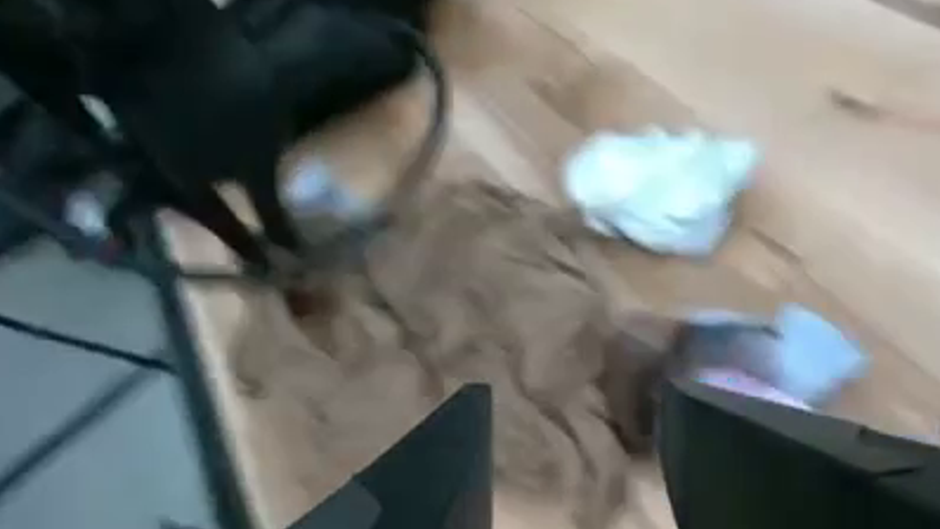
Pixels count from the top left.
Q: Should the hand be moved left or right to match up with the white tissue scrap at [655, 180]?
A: Confirmed: right.
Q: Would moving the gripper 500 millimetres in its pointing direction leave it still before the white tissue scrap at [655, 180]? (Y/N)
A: N
